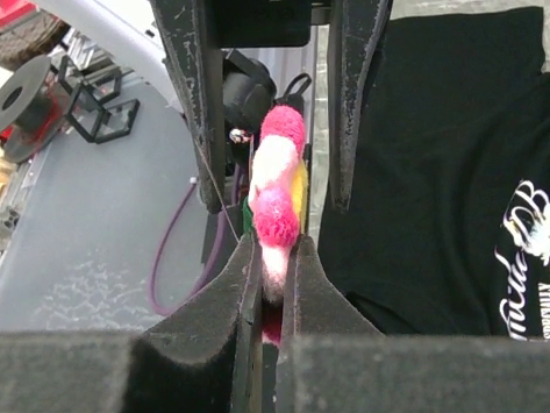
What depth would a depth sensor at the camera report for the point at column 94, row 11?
42.9 centimeters.
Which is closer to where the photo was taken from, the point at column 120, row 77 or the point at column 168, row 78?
The point at column 168, row 78.
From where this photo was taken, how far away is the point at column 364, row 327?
8.0 centimeters.
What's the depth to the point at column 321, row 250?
49.4 centimeters.
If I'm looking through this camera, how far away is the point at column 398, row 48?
59.9 centimeters.
